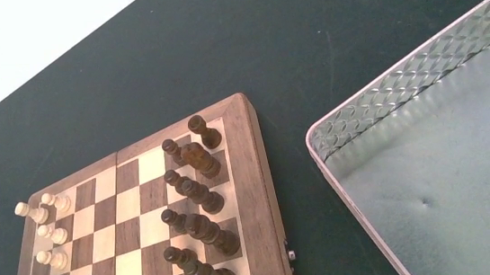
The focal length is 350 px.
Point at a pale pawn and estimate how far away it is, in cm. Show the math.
Location: (39, 215)
Edges: (16, 205), (47, 218)
Size in the image = √((47 - 16)² + (218 - 205)²) = 34 px
Real size ≈ 3.4 cm
Depth = focal length × real size / size in the image = 350 × 3.4 / 34 = 35.0 cm
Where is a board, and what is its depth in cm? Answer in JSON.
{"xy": [119, 237], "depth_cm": 31.4}
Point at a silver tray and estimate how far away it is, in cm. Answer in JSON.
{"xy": [401, 149], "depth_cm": 23.7}
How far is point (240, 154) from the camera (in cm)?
28.0
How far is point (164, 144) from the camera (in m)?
0.29
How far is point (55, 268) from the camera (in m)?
0.34
